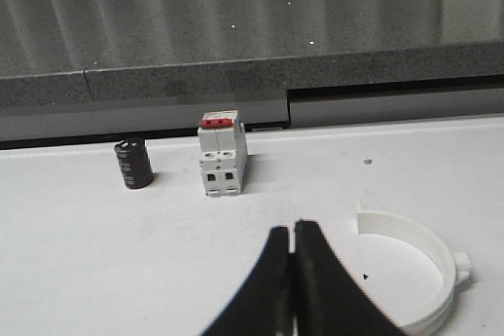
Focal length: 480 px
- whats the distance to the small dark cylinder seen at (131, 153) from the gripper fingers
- About 0.398 meters
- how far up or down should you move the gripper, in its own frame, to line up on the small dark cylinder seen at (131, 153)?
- Down by 0.120 meters
